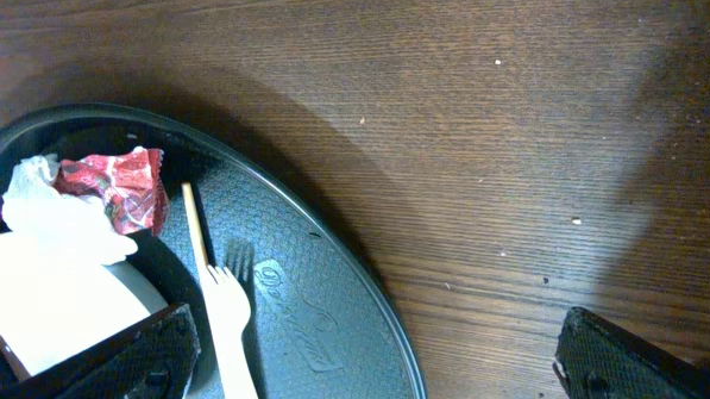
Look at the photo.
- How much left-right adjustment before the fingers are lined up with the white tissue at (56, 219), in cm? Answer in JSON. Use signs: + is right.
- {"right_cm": -20}
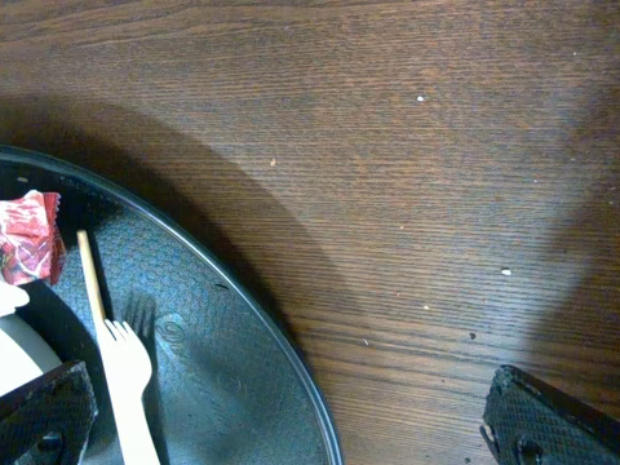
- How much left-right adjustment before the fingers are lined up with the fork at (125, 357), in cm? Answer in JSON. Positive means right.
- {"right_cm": -10}
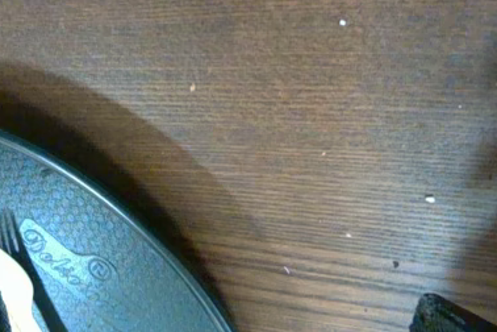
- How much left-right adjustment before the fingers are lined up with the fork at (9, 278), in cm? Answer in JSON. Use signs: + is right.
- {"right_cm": -12}
